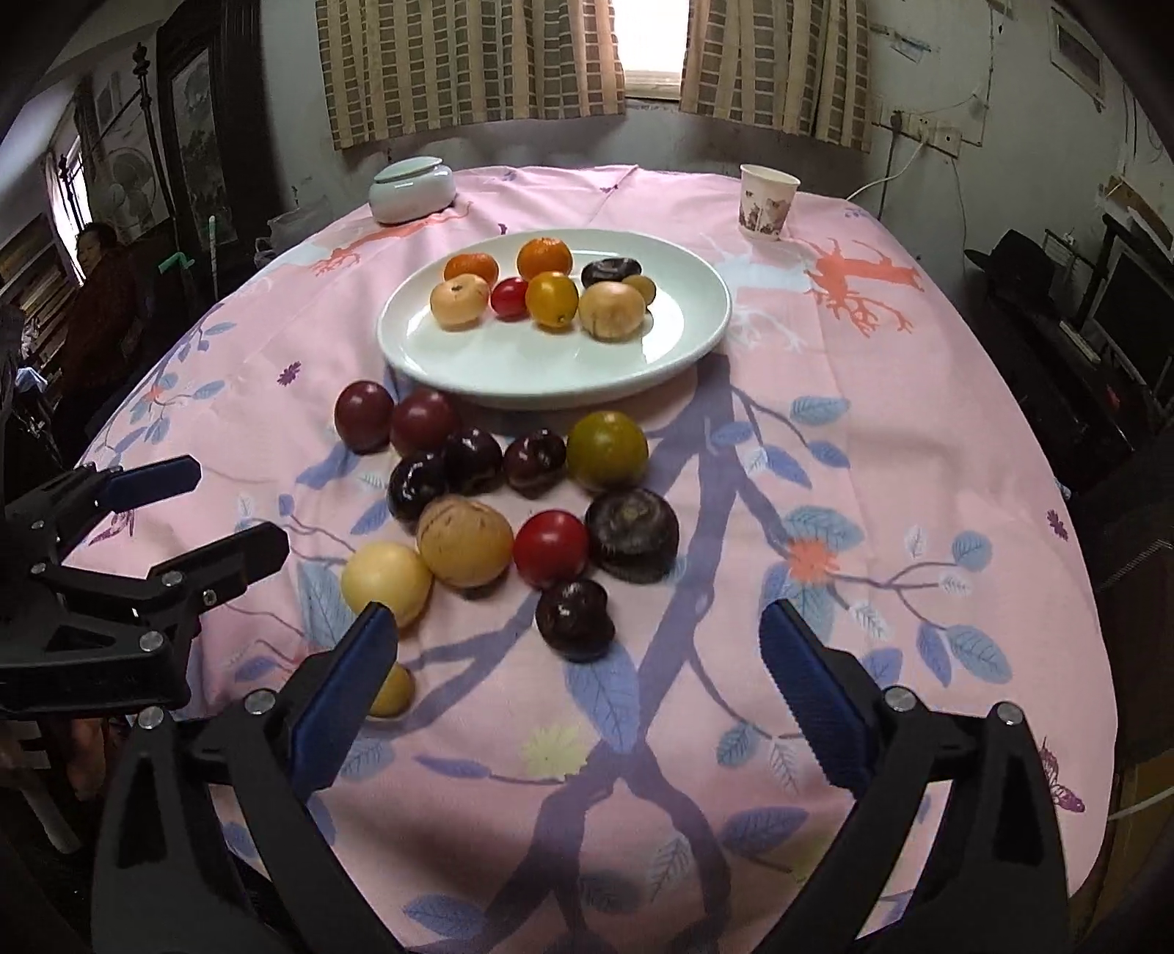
The width across the dark purple fruit at column 577, row 627 works out to 26 mm.
From where the picture was taken, the dark purple fruit at column 577, row 627 is about 161 mm away.
Between the plate at column 495, row 362 and the pink flowered cloth at column 850, row 461, the object deeper in the scene is the plate.
The breadth of the tomato at column 552, row 544 is about 32 mm.
In camera coordinates, the tomato at column 552, row 544 has a depth of 178 mm.
